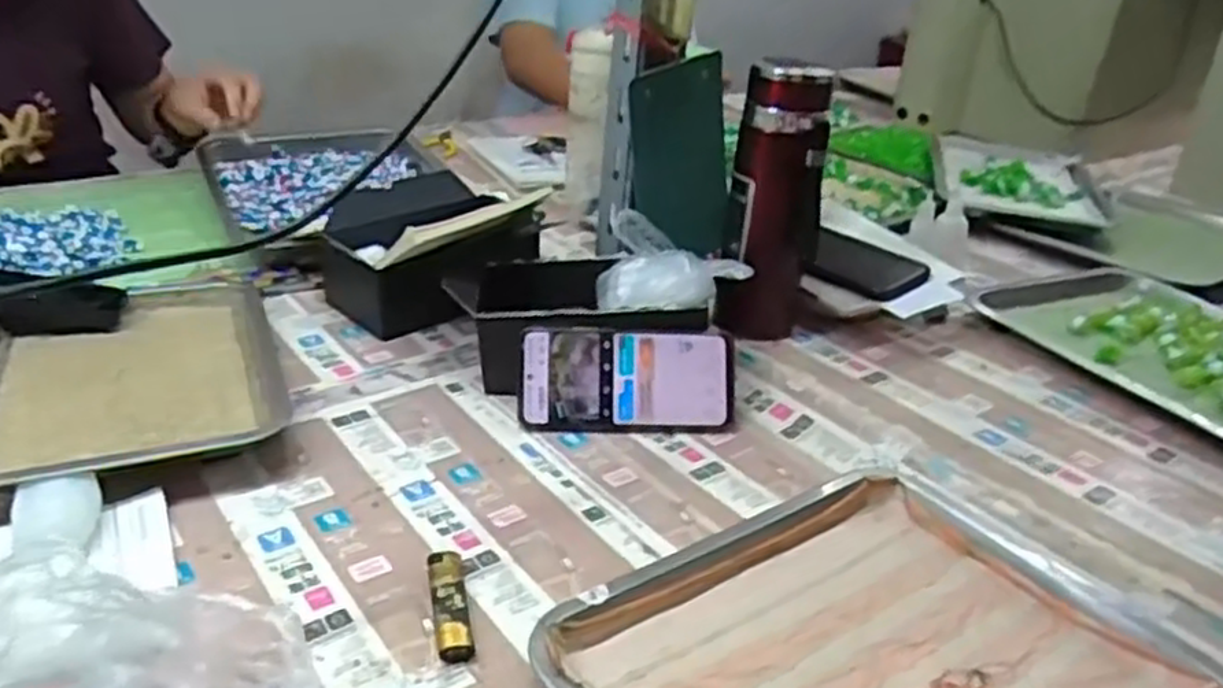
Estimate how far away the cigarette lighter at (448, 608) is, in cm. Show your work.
Edge pixels: (441, 551), (458, 664)
True span across the line of sight ≈ 6.6 cm
Apparent span = √((458 - 441)² + (664 - 551)²) = 114 px
Focal length ≈ 930 px
Distance from the camera = focal length · true span / apparent span = 930 · 6.6 / 114 = 53.8 cm
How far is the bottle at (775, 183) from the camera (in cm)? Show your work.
Edge pixels: (790, 58), (757, 340)
True span across the line of sight ≈ 24.2 cm
Apparent span = √((790 - 757)² + (340 - 58)²) = 284 px
Distance from the camera = focal length · true span / apparent span = 930 · 24.2 / 284 = 79.2 cm
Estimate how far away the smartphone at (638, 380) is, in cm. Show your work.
Edge pixels: (520, 380), (734, 380)
True span across the line of sight ≈ 16.6 cm
Apparent span = 734 - 520 = 214 px
Distance from the camera = focal length · true span / apparent span = 930 · 16.6 / 214 = 72.1 cm
